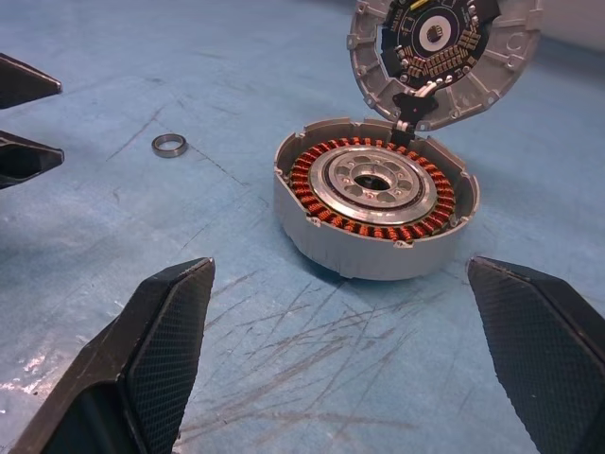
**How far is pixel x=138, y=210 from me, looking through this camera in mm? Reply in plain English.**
Maybe 187 mm.

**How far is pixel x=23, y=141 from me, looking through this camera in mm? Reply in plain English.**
Maybe 139 mm.

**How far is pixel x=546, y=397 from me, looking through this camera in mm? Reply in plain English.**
Maybe 71 mm.

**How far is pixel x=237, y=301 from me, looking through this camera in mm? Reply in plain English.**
Maybe 154 mm.

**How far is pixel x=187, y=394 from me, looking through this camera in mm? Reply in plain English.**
Maybe 82 mm.

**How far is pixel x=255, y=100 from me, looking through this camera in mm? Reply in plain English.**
Maybe 279 mm.

